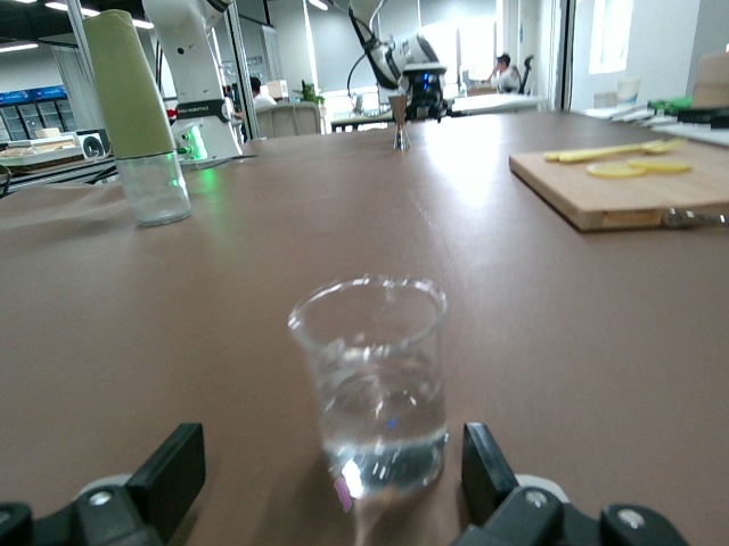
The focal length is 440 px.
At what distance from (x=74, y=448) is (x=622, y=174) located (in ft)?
1.62

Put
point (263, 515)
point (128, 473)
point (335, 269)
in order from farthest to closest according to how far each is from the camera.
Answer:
1. point (335, 269)
2. point (128, 473)
3. point (263, 515)

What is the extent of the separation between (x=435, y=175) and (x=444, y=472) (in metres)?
0.55

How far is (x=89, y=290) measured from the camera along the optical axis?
35.2 cm

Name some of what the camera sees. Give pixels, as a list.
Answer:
- glass cup (374, 382)

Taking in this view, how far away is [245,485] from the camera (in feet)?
0.50

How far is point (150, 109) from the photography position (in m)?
0.51

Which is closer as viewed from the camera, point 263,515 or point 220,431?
point 263,515

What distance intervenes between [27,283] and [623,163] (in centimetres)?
62.3

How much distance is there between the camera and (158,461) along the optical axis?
12.1cm

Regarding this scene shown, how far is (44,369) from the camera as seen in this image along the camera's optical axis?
0.798ft

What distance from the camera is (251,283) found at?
1.086ft

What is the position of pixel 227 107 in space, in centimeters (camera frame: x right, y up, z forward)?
(-34.9, 41.8, 109.3)

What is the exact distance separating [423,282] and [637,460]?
0.561 ft

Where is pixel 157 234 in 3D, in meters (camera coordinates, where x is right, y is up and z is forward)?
(-0.239, 0.046, 0.500)

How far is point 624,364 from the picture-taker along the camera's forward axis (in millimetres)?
194

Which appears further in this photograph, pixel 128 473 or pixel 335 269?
pixel 335 269

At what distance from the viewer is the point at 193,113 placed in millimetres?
1051
